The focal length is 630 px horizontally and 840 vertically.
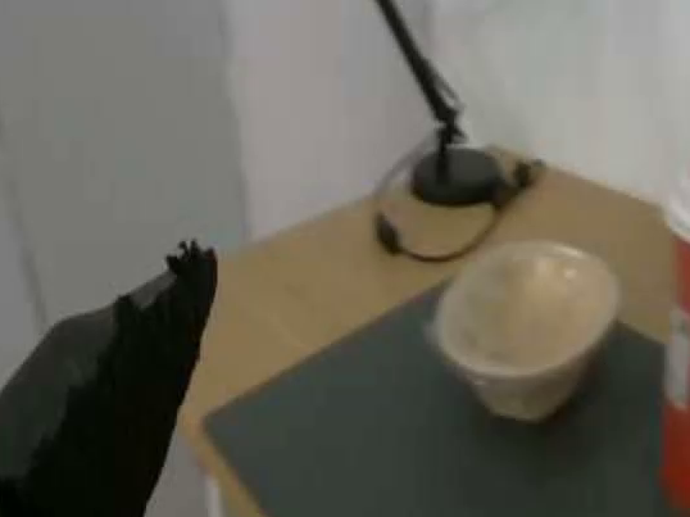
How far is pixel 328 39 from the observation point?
1.242 metres

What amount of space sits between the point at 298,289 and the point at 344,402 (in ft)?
0.669

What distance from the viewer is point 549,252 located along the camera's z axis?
0.625m

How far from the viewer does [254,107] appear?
4.125 feet

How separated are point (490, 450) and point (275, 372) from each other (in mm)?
234

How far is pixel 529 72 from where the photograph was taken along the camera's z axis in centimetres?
102.8

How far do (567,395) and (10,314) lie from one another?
94.1 centimetres

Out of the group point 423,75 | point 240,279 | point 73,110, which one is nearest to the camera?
point 240,279

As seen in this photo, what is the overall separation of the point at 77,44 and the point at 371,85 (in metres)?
0.530

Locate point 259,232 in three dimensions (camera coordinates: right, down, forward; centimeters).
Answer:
(-17.5, -4.0, 135.1)

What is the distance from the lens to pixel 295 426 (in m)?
0.569

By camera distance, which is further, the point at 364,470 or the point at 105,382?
the point at 364,470

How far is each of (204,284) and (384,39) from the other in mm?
1195

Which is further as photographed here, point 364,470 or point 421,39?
point 421,39

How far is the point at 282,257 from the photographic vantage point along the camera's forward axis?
84.1cm

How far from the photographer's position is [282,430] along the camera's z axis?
22.25 inches

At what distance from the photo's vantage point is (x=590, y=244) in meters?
0.787

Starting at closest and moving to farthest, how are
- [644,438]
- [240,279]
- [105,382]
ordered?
1. [105,382]
2. [644,438]
3. [240,279]

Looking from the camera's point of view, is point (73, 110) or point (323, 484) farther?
point (73, 110)

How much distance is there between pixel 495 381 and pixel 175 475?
101.2 centimetres

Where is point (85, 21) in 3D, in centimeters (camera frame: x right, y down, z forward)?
(-41.3, -28.7, 106.6)

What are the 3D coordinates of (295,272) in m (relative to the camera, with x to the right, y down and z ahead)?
(-0.060, 0.014, 0.805)

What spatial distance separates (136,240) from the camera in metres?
1.203
